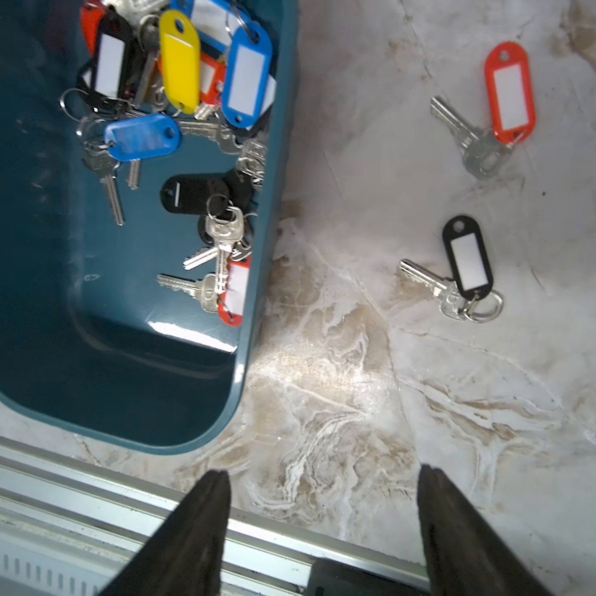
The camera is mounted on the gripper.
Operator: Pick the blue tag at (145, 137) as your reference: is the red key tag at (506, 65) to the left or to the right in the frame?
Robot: Right.
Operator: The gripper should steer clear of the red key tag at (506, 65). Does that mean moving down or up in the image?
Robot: Down.
